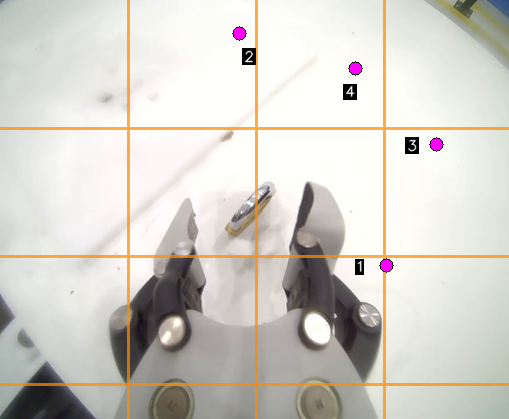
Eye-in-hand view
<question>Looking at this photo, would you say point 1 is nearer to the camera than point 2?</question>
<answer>Yes</answer>
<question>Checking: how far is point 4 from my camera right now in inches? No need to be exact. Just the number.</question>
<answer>8</answer>
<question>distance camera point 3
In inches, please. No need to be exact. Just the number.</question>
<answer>7</answer>
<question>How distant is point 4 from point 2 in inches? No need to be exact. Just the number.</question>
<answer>5</answer>
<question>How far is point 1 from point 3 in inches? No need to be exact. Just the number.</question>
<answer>5</answer>
